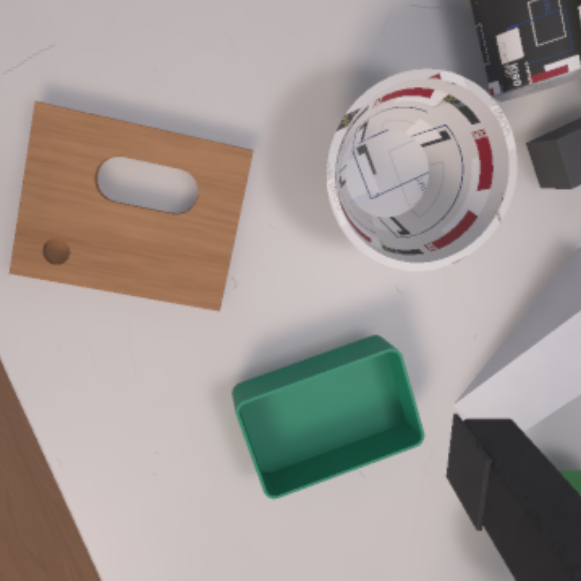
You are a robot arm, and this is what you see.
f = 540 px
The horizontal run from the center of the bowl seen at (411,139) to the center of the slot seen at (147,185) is 14.0 cm.
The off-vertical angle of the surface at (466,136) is 22°.
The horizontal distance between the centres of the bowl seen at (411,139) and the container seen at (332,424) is 14.8 cm.
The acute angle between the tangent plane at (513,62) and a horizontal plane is 61°.
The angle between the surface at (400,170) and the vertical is 90°.
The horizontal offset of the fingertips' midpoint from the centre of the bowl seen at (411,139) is 13.1 cm.
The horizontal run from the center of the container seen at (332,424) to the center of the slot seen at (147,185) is 17.2 cm.
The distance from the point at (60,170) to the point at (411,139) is 20.0 cm.
